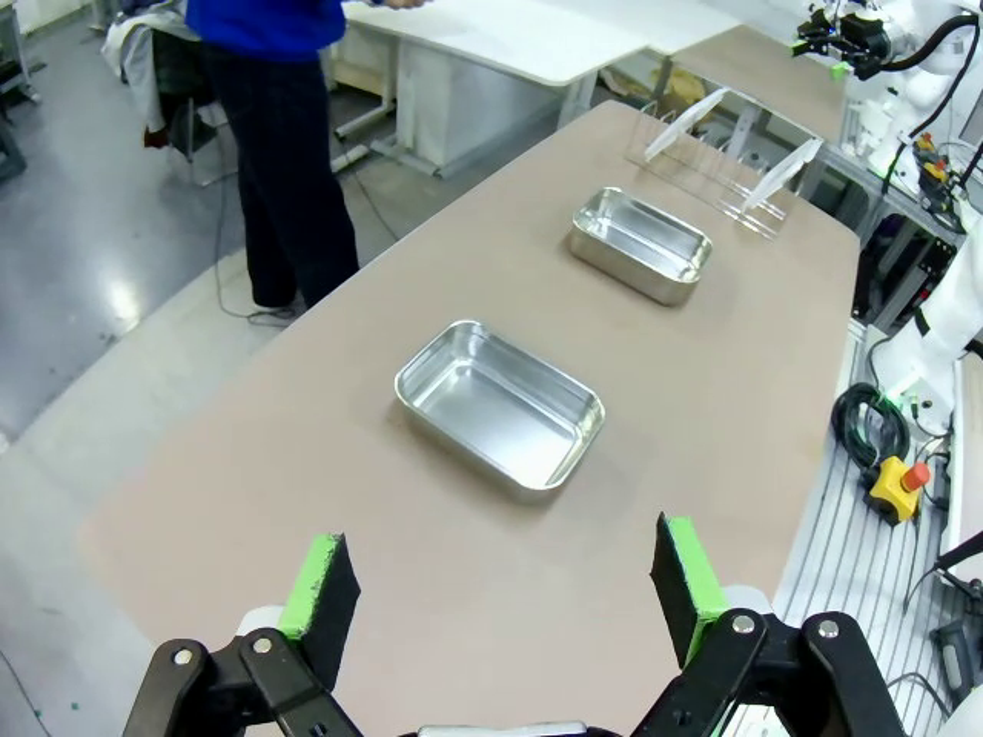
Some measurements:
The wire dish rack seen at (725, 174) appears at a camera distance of 95.5 centimetres.
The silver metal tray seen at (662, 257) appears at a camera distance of 76.6 centimetres.
